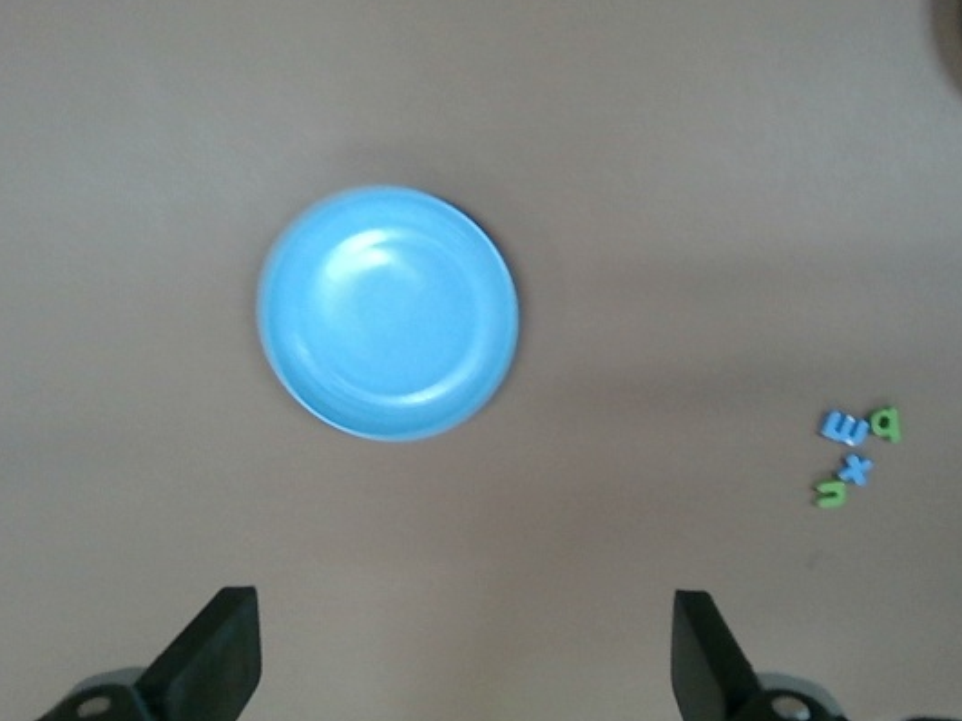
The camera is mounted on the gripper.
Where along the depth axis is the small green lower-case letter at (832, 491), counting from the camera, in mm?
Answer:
628 millimeters
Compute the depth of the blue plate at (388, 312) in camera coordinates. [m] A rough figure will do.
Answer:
0.57 meters
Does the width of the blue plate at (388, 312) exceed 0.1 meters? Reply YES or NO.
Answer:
YES
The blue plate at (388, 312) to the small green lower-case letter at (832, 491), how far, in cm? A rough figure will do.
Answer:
42 centimeters
